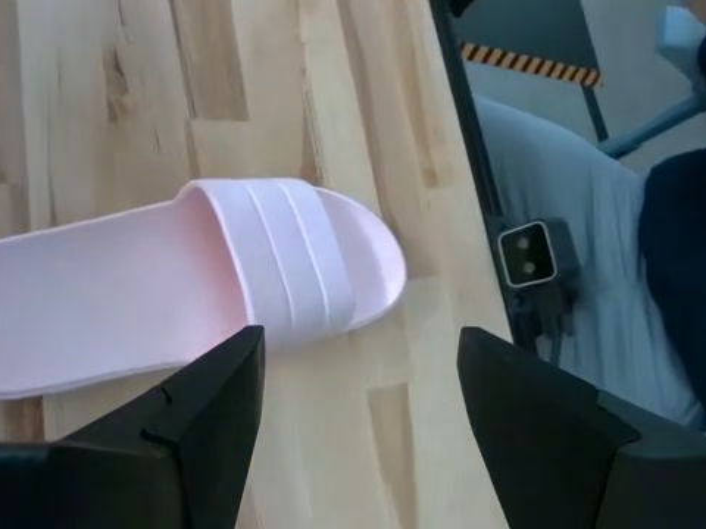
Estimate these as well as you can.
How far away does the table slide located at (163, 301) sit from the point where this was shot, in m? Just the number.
0.248
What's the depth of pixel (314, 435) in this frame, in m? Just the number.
0.299
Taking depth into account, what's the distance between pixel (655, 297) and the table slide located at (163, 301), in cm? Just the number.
72.6
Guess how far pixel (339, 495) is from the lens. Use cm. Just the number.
29.8
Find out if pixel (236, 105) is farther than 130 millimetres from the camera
Yes
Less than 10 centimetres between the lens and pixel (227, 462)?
Yes
